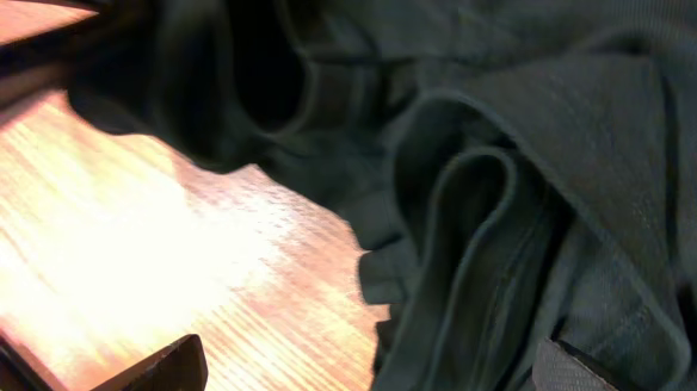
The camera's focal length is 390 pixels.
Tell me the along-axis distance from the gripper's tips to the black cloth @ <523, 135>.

8 millimetres.

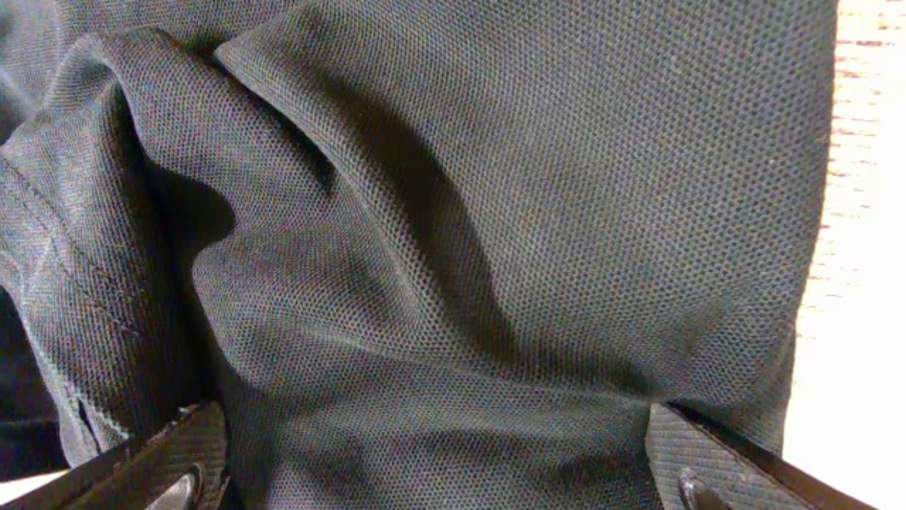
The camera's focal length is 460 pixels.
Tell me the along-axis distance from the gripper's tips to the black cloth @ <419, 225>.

12 millimetres.

